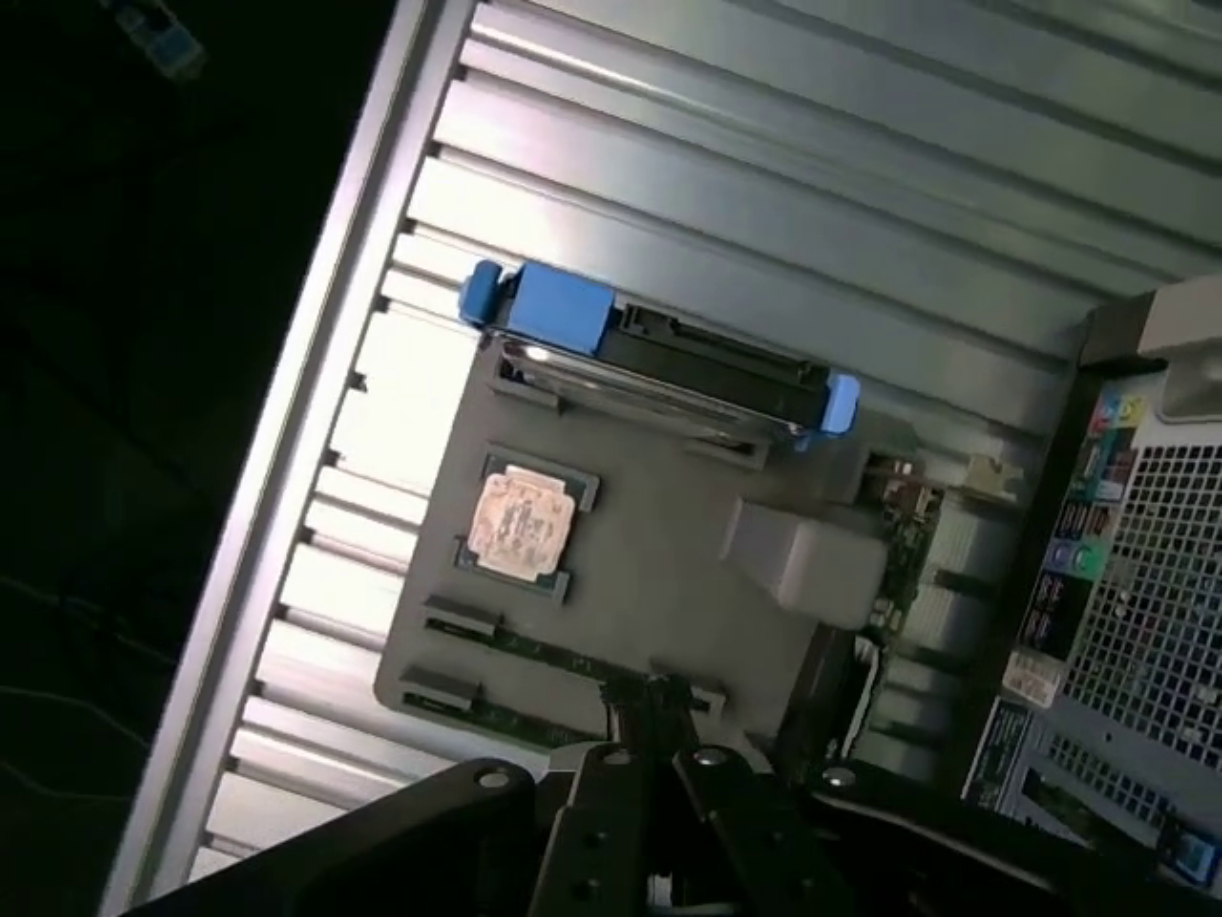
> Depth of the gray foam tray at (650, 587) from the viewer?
~36.0 cm
